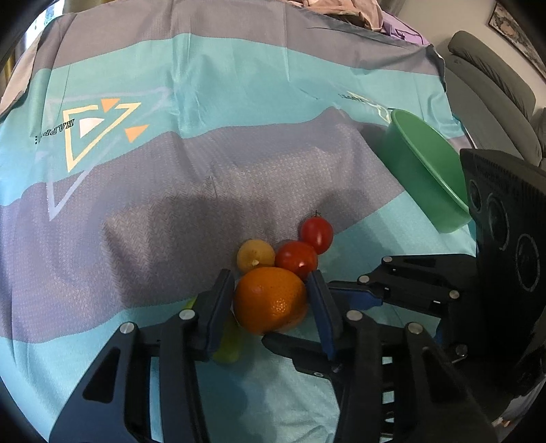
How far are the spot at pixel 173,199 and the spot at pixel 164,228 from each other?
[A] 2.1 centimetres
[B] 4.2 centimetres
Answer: [A] 2.1 centimetres
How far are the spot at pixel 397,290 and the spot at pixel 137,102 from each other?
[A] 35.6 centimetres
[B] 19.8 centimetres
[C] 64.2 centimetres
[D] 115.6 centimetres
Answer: [A] 35.6 centimetres
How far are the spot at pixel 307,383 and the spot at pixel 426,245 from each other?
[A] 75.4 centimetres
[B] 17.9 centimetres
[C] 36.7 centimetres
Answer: [B] 17.9 centimetres
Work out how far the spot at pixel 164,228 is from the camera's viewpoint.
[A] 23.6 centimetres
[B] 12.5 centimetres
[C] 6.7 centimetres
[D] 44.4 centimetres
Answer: [B] 12.5 centimetres
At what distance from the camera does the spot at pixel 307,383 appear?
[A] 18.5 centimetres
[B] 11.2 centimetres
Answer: [B] 11.2 centimetres
